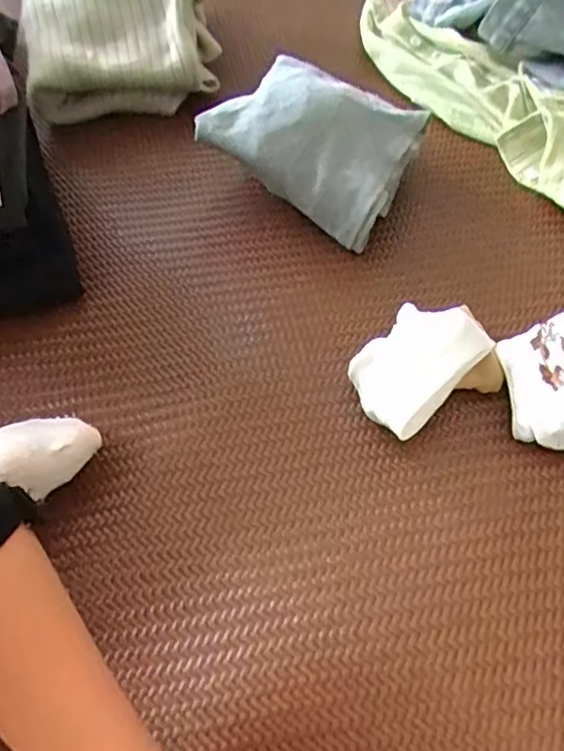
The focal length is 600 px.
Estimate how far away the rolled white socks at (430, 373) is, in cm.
42.0
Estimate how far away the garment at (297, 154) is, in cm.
53.3
